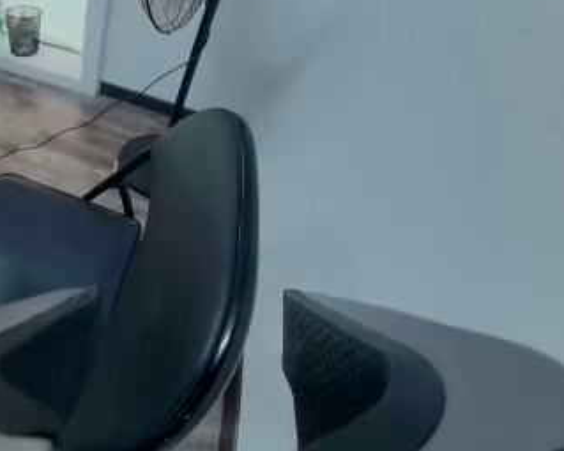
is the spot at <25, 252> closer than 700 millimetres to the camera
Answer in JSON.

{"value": true}

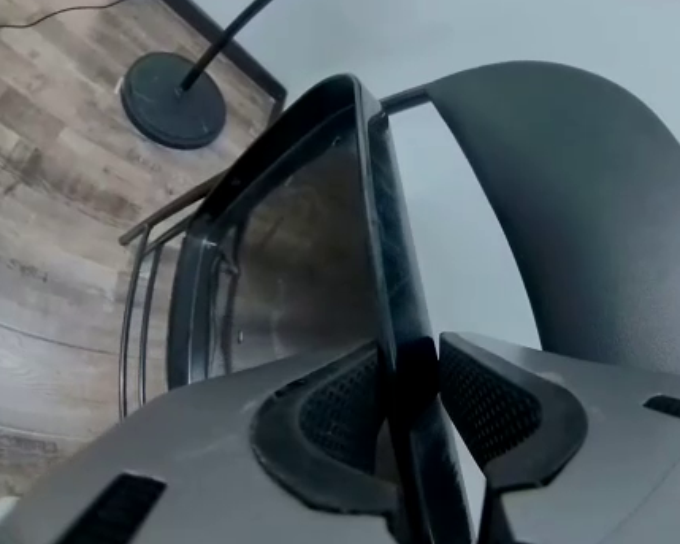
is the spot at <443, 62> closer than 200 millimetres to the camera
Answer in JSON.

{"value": false}

